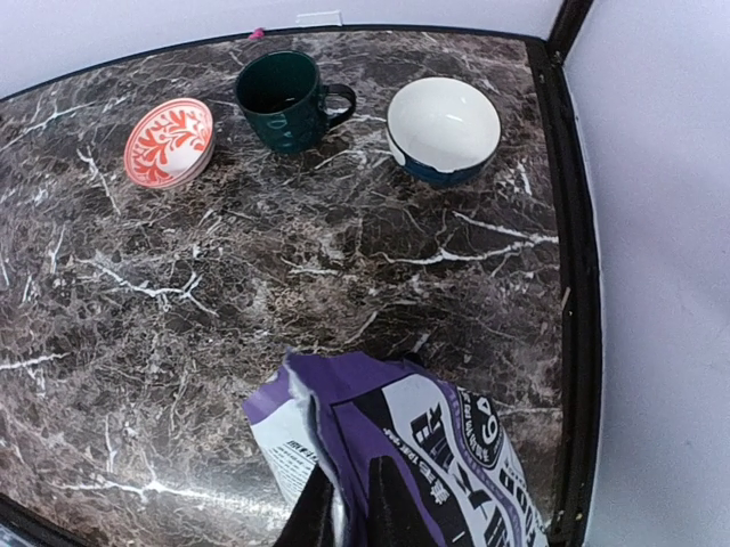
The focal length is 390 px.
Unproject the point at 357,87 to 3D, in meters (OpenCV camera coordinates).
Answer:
(0.004, -0.227, 0.438)

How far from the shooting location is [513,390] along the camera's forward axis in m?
0.343

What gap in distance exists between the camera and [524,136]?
404mm

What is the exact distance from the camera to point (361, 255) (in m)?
0.387

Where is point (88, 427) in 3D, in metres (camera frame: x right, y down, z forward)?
(-0.317, 0.183, 0.367)

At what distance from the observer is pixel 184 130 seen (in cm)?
42.0

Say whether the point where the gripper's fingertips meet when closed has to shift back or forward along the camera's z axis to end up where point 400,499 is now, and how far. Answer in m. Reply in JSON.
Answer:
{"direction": "back", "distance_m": 0.023}

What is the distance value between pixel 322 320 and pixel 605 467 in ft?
1.155

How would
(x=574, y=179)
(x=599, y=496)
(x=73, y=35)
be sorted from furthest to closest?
(x=73, y=35) → (x=574, y=179) → (x=599, y=496)

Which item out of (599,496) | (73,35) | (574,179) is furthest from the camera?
(73,35)

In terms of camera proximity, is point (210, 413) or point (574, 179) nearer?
point (210, 413)

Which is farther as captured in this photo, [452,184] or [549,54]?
[549,54]

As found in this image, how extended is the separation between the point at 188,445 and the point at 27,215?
1.416ft

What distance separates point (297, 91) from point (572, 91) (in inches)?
14.97

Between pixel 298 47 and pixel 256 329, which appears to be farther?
pixel 298 47

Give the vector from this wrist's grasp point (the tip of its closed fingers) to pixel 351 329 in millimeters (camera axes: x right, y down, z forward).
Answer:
(-3, 1, 277)

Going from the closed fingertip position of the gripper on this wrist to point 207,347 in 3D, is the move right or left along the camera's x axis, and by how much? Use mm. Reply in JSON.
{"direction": "left", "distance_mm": 152}

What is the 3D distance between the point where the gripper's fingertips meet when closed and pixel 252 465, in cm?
30.5

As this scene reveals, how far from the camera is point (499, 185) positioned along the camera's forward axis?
0.393m

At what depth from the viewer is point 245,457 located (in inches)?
13.73

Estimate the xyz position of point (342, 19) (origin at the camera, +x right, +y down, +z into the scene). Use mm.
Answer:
(-17, -366, 481)

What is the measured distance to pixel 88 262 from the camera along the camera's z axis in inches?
16.40

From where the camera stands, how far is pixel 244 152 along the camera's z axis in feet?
1.409

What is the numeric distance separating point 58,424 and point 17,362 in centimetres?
11.9

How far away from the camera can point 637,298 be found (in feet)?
1.061

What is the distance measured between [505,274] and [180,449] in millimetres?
380

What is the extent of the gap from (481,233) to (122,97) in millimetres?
539
